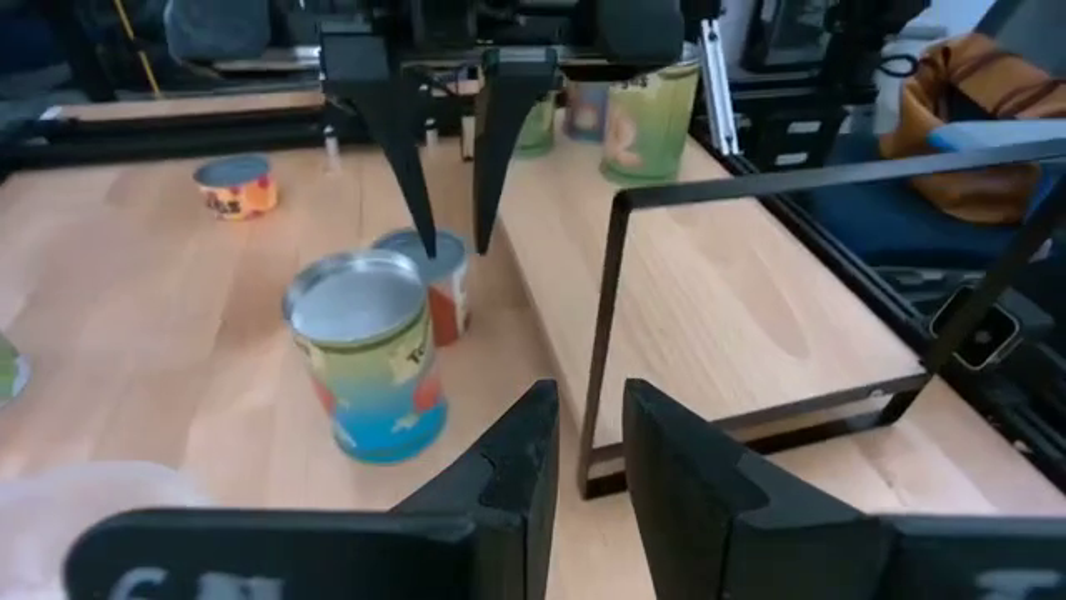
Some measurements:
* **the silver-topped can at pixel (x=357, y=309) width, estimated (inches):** 2.3
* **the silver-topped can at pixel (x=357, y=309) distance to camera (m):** 0.253
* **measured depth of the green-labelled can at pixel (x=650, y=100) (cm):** 39.4
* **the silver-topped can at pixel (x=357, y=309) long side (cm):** 11.4
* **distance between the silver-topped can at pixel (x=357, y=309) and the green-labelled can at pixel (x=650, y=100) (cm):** 26.6
